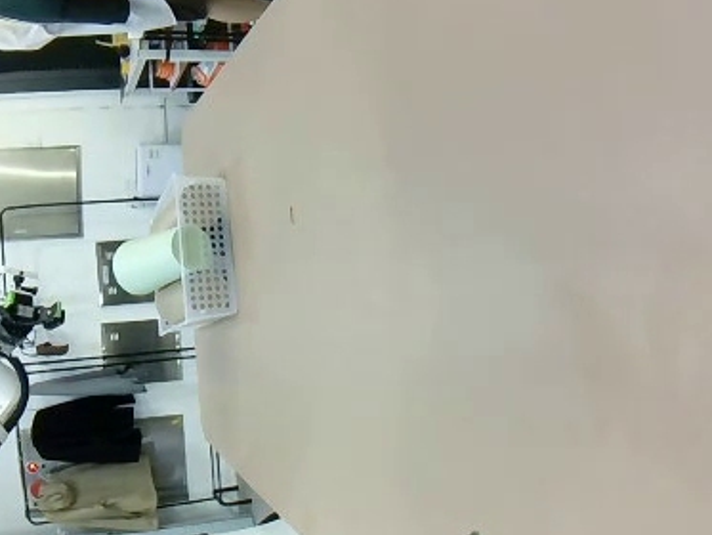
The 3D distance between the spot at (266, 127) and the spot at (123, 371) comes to 353cm.
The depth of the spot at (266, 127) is 78cm.
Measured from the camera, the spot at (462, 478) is 43cm away.
